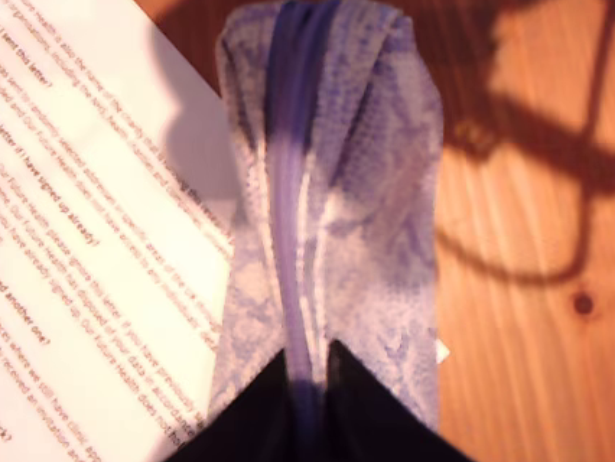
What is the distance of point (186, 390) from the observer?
0.200 meters

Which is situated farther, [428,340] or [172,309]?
[172,309]

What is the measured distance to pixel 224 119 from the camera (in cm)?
21.6

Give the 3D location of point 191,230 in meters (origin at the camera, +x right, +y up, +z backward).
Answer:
(-0.037, 0.000, -0.209)

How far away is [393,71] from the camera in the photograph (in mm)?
135

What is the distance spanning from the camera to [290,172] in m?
0.115

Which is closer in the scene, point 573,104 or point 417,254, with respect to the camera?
point 417,254

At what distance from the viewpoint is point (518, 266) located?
0.207 metres

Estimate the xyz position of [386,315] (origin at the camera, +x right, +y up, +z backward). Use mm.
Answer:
(18, -19, -147)

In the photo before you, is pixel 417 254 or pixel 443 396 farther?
pixel 443 396

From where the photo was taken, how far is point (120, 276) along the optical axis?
207 millimetres

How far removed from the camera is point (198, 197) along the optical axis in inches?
8.31

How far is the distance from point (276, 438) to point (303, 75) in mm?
63

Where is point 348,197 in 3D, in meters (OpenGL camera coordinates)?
(0.008, 0.007, -0.130)

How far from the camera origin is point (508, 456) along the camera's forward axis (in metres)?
0.197

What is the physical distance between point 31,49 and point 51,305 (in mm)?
88

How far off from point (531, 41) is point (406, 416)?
0.534ft

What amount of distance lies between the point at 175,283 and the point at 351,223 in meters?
0.092

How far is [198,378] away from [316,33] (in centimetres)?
12.0

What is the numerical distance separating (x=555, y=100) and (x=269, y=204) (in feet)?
0.454

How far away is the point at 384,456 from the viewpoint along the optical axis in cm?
8.7
